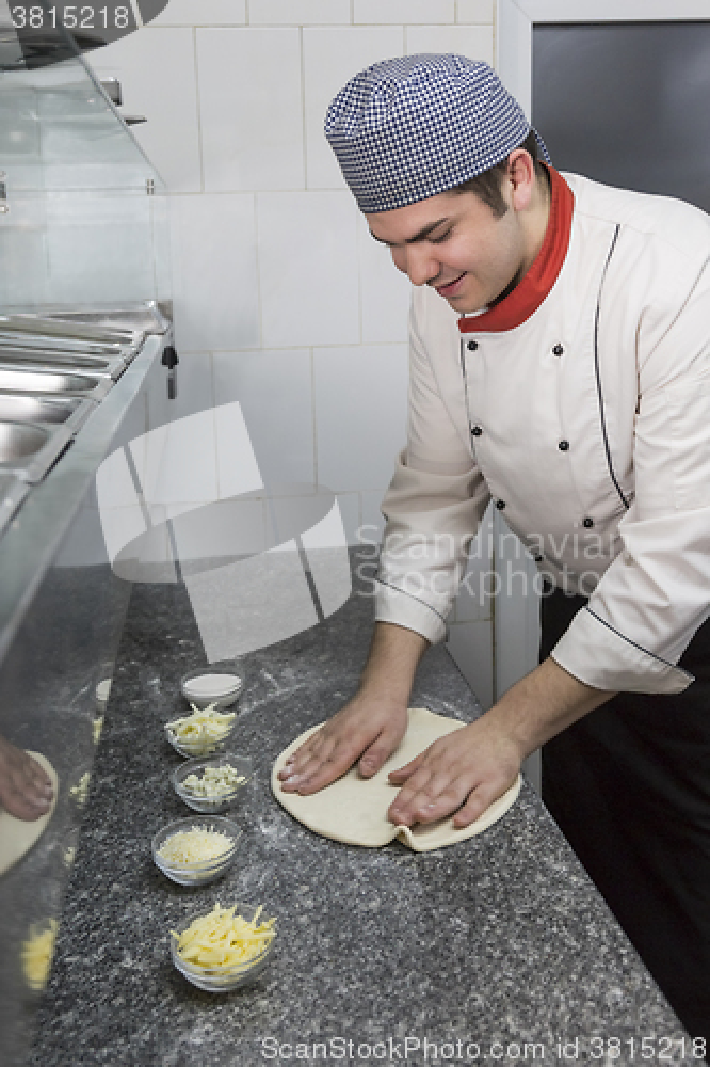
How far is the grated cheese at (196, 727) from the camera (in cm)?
125.9
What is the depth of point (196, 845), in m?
0.995
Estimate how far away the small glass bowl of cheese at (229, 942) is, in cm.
82.6
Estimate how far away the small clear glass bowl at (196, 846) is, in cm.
98.3
